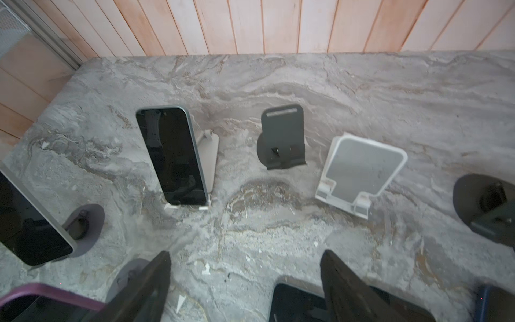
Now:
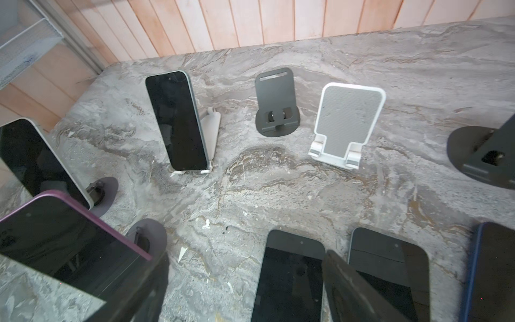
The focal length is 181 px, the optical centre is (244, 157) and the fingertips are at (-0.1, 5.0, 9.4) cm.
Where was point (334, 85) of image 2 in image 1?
[352, 138]
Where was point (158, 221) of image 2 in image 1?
[152, 263]
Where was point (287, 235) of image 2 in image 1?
[295, 291]
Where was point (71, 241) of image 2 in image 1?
out of view
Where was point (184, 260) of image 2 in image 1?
[182, 311]
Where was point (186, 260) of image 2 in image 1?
[185, 311]
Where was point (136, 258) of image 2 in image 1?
out of view
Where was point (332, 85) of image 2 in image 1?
[349, 137]
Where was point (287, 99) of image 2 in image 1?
[296, 137]
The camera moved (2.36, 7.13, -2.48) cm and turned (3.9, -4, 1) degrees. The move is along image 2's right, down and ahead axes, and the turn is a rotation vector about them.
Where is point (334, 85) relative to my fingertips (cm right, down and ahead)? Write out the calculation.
Match in image 1: (352, 138)
Lens distortion: small
With the camera's turn undone = (352, 138) rotated by (-3.9, 4, -1) degrees = (369, 148)
Shift in y = 148 − 85 = 63 px
Pixels from centre = 148 − 157 = -9 px
Depth = (focal length × move down − pixels from centre × move ahead) / shift = (181 × 7.13 − (-9) × (-2.48)) / 63 = (1290.53 − 22.32) / 63 = 1268.21 / 63 = 20.1 cm
Right of the camera ≈ 10.1 cm
Down from the camera ≈ -7.5 cm
Offset = (right, down, depth) − fingertips = (10.1, -7.5, 20.1) − (-0.1, 5.0, 9.4) = (10.2, -12.5, 10.7) cm
Would closing now pinch that exact spot? no
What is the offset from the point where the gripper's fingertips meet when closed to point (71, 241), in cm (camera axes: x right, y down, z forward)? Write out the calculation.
Match in image 1: out of view, so can't triangulate
Depth by eye ≈ 17.7 cm
Right of the camera ≈ -17.0 cm
Down from the camera ≈ 7.8 cm
Offset = (right, down, depth) − fingertips = (-17.0, 7.8, 17.7) − (-0.1, 5.0, 9.4) = (-16.9, 2.8, 8.3) cm
Would closing now pinch that exact spot? no
